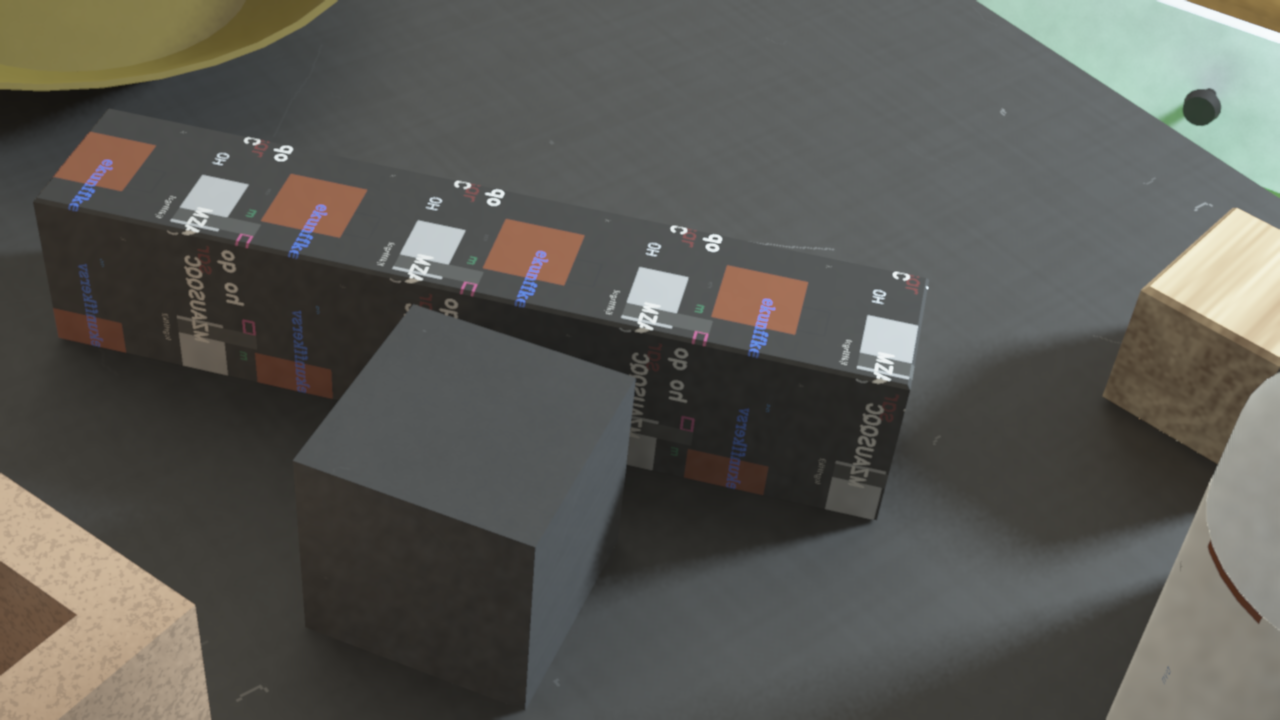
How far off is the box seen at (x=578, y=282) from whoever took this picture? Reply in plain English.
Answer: Along the camera's viewing axis, the box seen at (x=578, y=282) is 15.8 in out.
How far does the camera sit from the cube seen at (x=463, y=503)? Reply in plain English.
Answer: The z-distance from the camera to the cube seen at (x=463, y=503) is 13.3 in.
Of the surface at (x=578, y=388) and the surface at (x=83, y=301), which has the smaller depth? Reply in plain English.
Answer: Checking the surface at (x=578, y=388) against the surface at (x=83, y=301), the one with less depth is the surface at (x=578, y=388).
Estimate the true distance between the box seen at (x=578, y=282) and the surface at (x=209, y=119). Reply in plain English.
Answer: The distance of the box seen at (x=578, y=282) from the surface at (x=209, y=119) is about 6.4 in.
